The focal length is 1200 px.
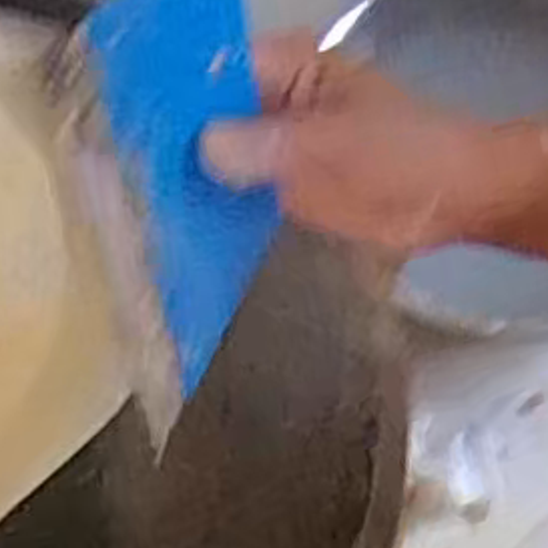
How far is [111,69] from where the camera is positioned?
351 mm

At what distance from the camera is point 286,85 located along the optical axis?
441 millimetres

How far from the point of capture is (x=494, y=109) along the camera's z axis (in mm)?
945

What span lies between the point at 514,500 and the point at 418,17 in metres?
0.370

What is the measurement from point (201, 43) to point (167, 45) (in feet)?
0.055

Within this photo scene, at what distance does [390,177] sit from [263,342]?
162 millimetres

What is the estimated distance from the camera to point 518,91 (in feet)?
3.077

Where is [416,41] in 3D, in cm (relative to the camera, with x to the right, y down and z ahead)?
(10.8, -17.7, 91.1)

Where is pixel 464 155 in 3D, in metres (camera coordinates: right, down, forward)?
(0.070, -0.044, 0.441)

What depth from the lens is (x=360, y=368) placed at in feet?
1.937

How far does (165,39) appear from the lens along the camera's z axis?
371 mm

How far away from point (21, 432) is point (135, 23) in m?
0.155

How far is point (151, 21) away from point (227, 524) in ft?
0.933

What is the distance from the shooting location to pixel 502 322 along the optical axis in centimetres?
78.9

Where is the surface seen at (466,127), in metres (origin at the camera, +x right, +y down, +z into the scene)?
(0.071, -0.054, 0.439)

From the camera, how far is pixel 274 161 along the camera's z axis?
0.413m

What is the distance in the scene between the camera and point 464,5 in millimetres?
919
